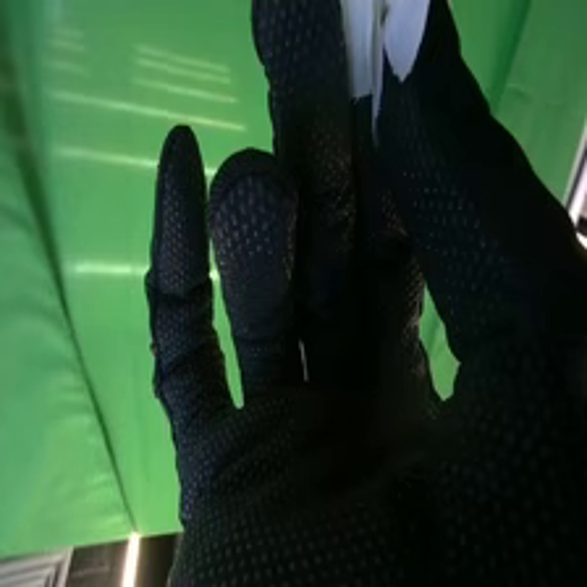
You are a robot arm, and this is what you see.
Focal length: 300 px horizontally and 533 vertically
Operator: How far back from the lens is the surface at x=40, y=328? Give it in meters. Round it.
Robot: 0.72
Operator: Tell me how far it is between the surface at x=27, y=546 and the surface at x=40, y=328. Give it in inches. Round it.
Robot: 18
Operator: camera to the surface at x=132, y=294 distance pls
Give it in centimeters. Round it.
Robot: 75
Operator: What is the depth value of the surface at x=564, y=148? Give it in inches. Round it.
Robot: 37
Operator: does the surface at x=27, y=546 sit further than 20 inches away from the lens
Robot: yes
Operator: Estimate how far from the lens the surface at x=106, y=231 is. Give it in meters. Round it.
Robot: 0.70
